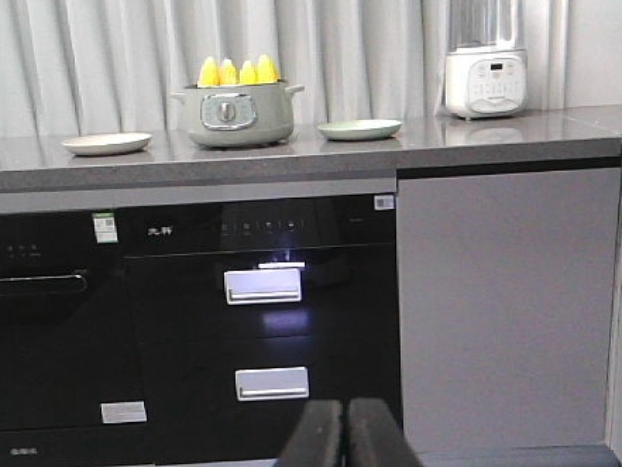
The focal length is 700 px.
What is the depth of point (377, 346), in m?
1.568
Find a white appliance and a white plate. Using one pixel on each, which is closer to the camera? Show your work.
White appliance: at (485, 44), depth ≈ 184.1 cm
White plate: at (377, 129), depth ≈ 155.0 cm
Depths: 155.0 < 184.1
Closer: white plate
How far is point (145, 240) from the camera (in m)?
1.503
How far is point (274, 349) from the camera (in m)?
1.570
